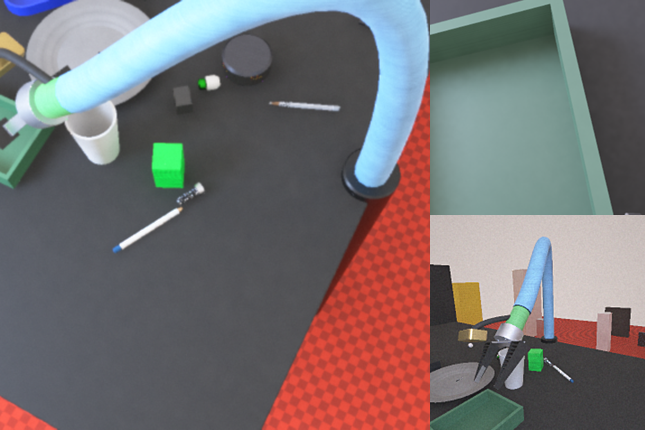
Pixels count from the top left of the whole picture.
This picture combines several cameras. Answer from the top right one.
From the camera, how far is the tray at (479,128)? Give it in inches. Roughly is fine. In this image, the depth of the tray at (479,128) is roughly 7 in.
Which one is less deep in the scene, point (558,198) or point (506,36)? Between point (558,198) and point (506,36), the one that comes first in depth is point (558,198).
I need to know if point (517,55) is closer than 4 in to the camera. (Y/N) N
